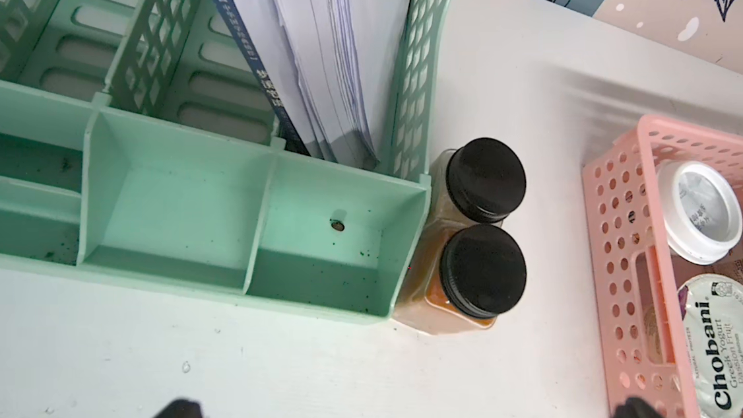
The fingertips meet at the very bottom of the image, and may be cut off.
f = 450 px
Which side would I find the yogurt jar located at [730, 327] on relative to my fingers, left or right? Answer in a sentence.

Aligning the TCP with the yogurt jar located at [730, 327] requires a shift to the right.

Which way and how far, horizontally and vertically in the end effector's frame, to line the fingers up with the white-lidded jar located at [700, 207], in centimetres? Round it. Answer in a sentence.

To center the white-lidded jar located at [700, 207] on the tool axis, the gripper moves 21 cm to the right and 9 cm down.

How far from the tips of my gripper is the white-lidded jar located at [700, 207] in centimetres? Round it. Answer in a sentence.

The straight-line distance between the gripper tips and the white-lidded jar located at [700, 207] is 32 cm.

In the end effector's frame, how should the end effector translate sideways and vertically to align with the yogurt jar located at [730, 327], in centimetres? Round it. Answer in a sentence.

The in-plane displacement from the gripper axis to the yogurt jar located at [730, 327] amounts to 22 cm to the right and 14 cm down.

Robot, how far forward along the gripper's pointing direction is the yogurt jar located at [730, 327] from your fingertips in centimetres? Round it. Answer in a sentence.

The approach-axis offset between the TCP and the yogurt jar located at [730, 327] is 16 cm.

